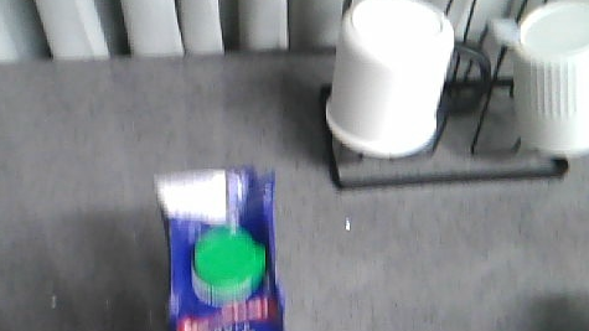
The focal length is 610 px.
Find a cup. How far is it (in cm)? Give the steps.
Position in the image: (396, 45)
Opposite edges: (334, 136), (448, 20)
Span in the image = √((448 - 334)² + (136 - 20)²) = 163 px
True span ≈ 12.5 cm
Distance = focal length · true span / span in the image = 610 · 12.5 / 163 = 46.8 cm
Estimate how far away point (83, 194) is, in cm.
56.8
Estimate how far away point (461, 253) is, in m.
0.56
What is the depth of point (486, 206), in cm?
58.7
